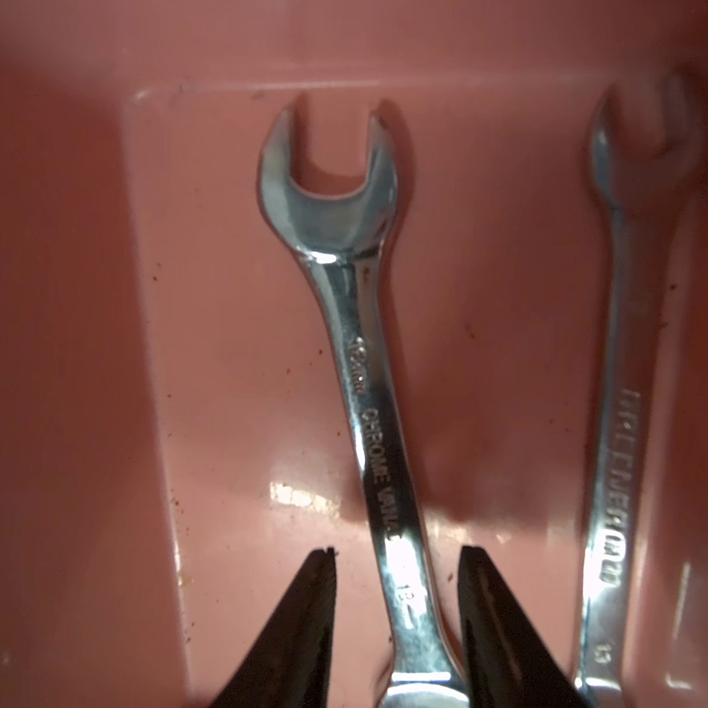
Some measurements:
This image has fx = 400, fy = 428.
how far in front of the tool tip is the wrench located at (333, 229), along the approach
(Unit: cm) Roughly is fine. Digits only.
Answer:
4
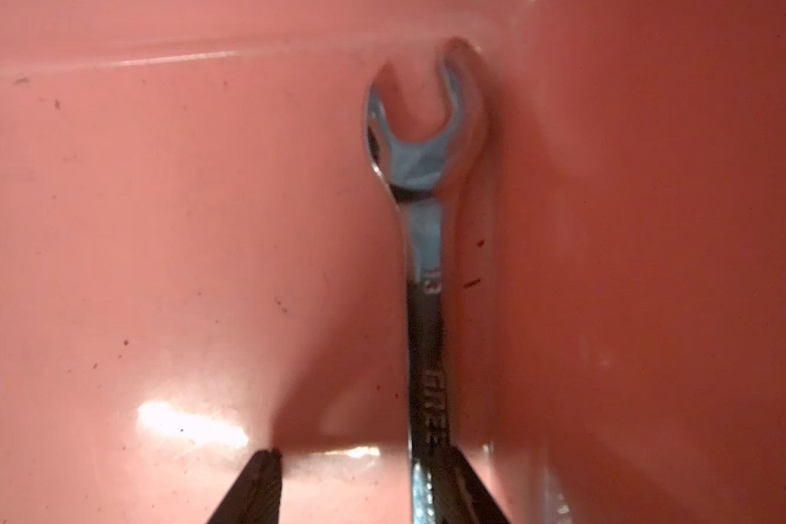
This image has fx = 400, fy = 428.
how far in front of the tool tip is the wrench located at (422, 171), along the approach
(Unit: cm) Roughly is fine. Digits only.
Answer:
2
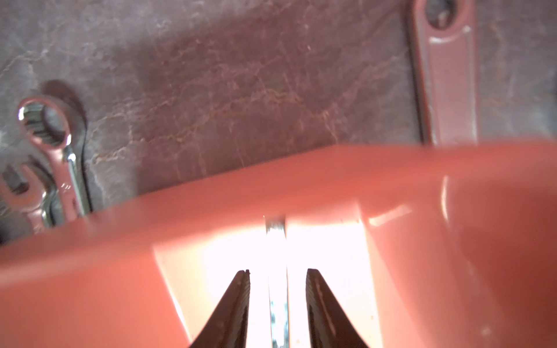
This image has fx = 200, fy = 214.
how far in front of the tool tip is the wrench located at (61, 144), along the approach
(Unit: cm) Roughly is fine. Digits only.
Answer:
5
